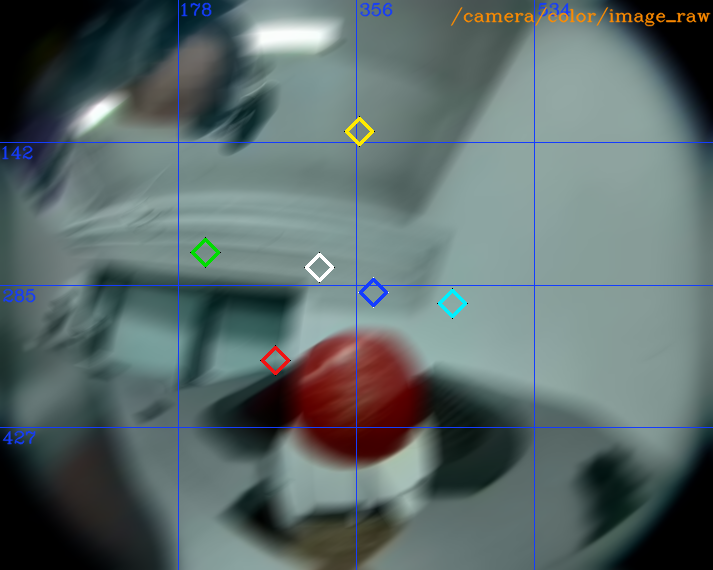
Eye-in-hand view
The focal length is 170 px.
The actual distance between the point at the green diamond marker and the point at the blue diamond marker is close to 5 feet.
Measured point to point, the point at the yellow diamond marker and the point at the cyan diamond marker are 6 feet apart.
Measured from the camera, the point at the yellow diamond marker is 4 feet away.
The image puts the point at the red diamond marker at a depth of 4 feet.
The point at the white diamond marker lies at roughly 5 feet from the camera.
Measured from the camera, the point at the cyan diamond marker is 3 feet away.
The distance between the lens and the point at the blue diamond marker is 5 feet.
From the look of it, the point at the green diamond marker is 4 feet from the camera.
